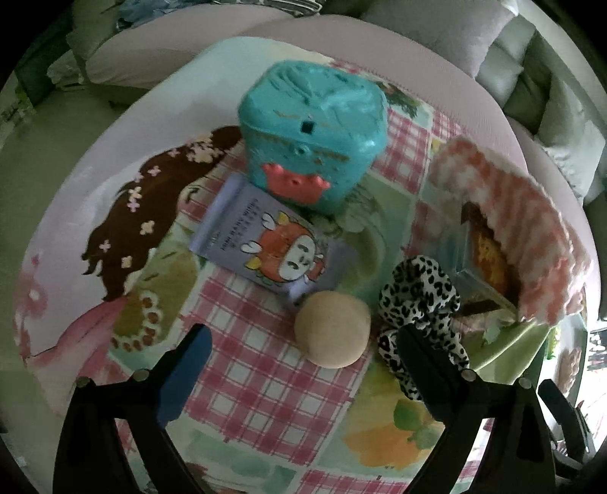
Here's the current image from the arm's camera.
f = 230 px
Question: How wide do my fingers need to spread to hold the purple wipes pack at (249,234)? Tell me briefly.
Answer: Just about 0.053 metres.

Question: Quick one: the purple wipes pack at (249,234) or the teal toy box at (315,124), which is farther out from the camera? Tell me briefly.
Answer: I think the purple wipes pack.

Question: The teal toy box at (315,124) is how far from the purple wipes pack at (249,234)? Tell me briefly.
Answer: Approximately 0.078 metres.

